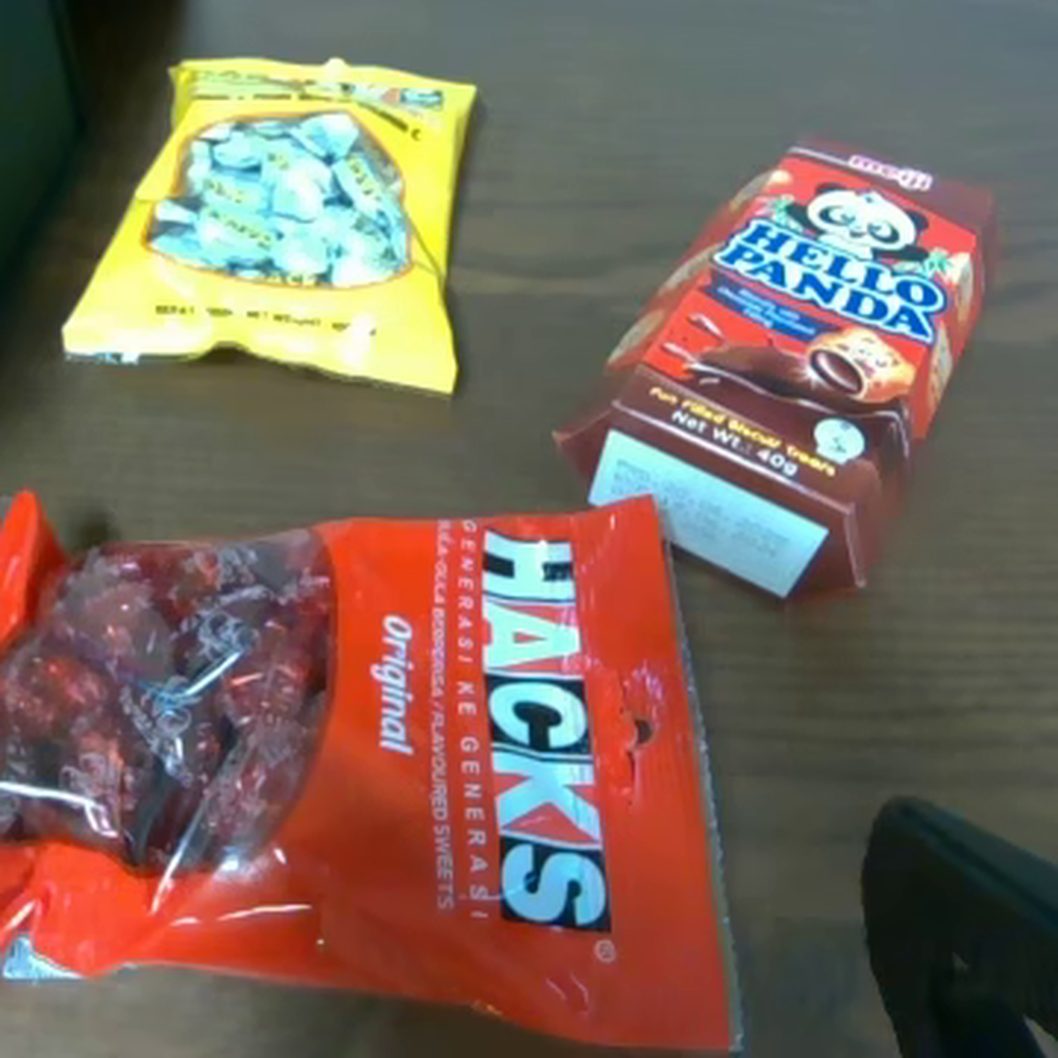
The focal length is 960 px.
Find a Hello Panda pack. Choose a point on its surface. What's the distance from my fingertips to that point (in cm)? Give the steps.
Where the fingertips would meet: pixel (389, 875), depth ≈ 9.5 cm
Hello Panda pack: pixel (756, 421), depth ≈ 22.0 cm
Forward = object depth − fingertip depth = 22.0 − 9.5 = 12.5 cm
Right of the fingertips ≈ 8.5 cm
Down from the fingertips ≈ -5.9 cm
Total distance = √(forward² + right² + down²) = √(12.5² + 8.5² + (-5.9)²) = 16.2 cm
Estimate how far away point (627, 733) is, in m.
0.193
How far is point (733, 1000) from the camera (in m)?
0.170
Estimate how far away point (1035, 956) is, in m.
0.069
